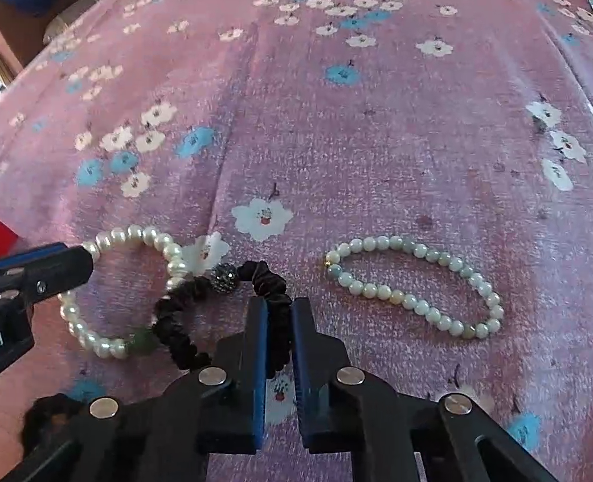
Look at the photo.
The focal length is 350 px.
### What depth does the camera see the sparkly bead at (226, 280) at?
14.3 cm

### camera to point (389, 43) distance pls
21.6 cm

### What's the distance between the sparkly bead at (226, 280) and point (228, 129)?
9.7 cm

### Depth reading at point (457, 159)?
16.1 cm

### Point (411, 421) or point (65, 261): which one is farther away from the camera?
point (65, 261)

